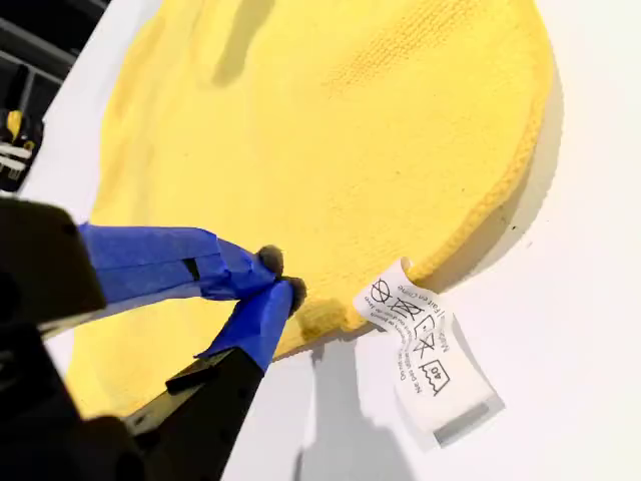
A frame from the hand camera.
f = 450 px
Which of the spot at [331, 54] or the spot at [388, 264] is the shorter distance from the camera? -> the spot at [388, 264]
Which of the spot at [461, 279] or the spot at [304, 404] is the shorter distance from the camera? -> the spot at [461, 279]
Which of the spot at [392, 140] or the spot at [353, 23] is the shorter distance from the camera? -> the spot at [392, 140]
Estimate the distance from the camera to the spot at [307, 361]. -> approx. 168 mm
